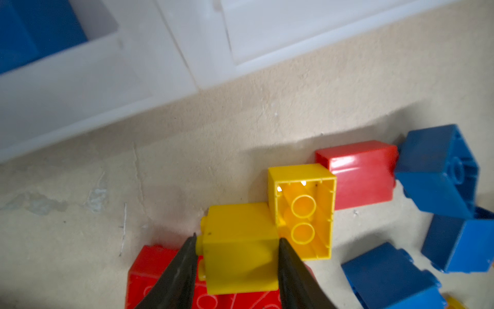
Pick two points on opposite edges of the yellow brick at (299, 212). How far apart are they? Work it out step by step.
Actual size ≈ 3.3 cm
Edges: (271, 212), (333, 212)
Apparent size = 333 - 271 = 62 px
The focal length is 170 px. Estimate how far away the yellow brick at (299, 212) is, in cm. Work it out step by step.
Depth = focal length * actual size / apparent size = 170 * 3.3 / 62 = 9.0 cm
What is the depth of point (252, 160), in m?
0.110
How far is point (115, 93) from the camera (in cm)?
6.2
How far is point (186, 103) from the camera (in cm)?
10.1
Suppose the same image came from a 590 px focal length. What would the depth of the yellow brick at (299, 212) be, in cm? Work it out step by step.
Depth = focal length * actual size / apparent size = 590 * 3.3 / 62 = 31.4 cm
